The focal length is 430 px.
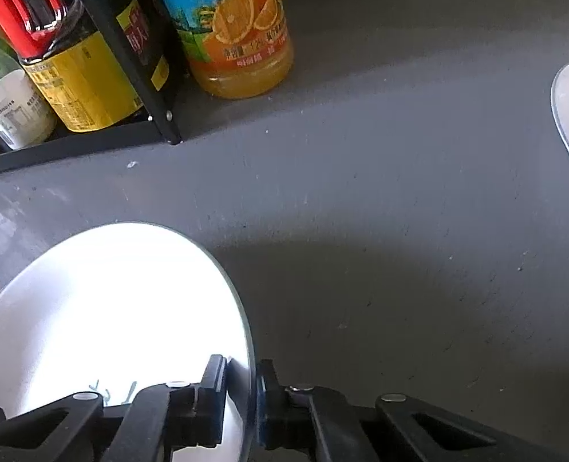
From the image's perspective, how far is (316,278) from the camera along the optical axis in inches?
8.99

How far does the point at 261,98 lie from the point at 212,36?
0.07 metres

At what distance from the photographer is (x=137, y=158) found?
1.008 feet

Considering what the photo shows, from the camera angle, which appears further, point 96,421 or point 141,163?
point 141,163

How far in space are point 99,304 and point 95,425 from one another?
0.428 ft

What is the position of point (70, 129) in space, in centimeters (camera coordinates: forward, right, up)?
(30.3, -16.8, 8.5)

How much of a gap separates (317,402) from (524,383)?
148 mm

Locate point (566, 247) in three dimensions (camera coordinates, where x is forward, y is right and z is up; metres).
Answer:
(0.209, 0.166, -0.006)

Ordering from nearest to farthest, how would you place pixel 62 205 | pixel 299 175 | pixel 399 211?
pixel 399 211, pixel 299 175, pixel 62 205

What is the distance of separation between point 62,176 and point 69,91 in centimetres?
8.5

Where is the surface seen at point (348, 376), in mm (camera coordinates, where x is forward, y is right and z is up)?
(198, 32, -70)

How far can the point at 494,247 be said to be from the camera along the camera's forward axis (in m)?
0.22

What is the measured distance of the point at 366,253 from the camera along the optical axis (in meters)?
0.23

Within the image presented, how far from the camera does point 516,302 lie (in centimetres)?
20.0

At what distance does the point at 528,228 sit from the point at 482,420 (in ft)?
0.37

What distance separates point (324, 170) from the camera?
0.27 m

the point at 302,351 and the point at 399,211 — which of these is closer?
the point at 302,351

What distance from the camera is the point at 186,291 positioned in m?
0.17

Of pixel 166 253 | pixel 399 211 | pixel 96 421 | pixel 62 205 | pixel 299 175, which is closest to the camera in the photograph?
pixel 96 421

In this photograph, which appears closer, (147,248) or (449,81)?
(147,248)

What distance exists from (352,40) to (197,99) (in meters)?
0.14

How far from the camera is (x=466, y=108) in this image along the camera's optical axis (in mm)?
274

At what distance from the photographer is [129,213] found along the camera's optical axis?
279 millimetres
